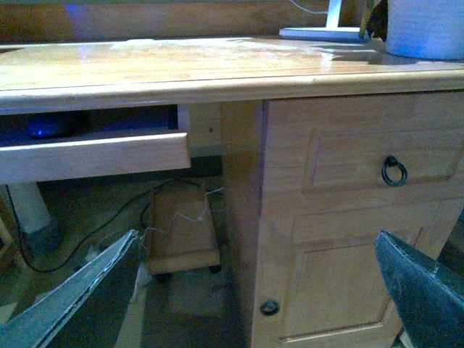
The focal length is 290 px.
Is the target, the dark oval mouse @ (x=46, y=129), left or right of where the fingers are? Reply in plain English. The dark oval mouse @ (x=46, y=129)? left.
Quick check: fingertips to the dark oval mouse @ (x=46, y=129), along the approach axis, how far? Reply in plain English. The dark oval mouse @ (x=46, y=129) is 23.7 cm ahead.
